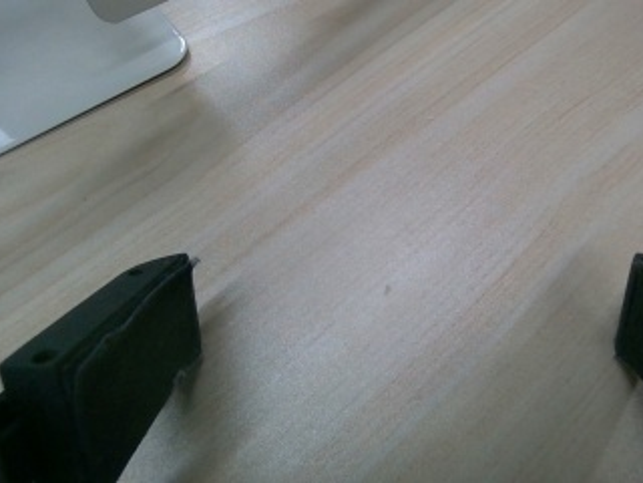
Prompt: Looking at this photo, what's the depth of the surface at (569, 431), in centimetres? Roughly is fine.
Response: 9 centimetres.

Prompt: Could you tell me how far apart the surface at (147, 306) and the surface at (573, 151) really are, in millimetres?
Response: 115 millimetres.

